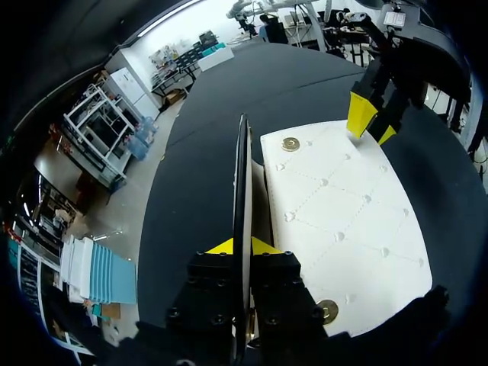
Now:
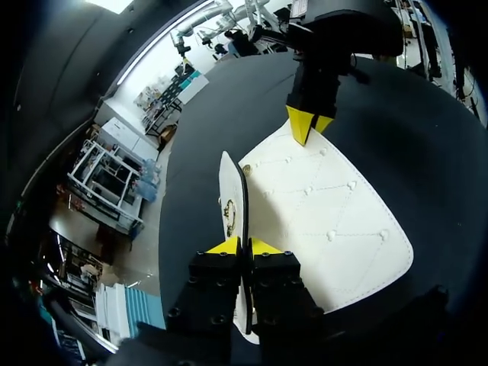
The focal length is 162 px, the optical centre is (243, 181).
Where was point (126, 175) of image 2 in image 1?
[121, 128]
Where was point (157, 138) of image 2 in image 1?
[162, 98]
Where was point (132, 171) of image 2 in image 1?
[128, 125]
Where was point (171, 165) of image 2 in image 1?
[175, 129]
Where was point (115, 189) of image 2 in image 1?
[107, 139]
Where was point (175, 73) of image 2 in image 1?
[199, 40]
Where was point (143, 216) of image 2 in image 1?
[128, 172]
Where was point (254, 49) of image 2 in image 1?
[285, 39]
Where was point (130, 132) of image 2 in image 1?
[137, 86]
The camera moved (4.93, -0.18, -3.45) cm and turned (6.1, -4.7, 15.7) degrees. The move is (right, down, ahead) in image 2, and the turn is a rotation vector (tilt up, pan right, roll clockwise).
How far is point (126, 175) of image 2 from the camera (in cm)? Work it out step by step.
Same point in image 1: (121, 128)
Lens distortion: too large to triangulate
Estimated depth ≈ 316.6 cm
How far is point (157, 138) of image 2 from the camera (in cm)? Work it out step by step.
Same point in image 1: (162, 98)
Lens distortion: too large to triangulate
Estimated depth ≈ 474.9 cm
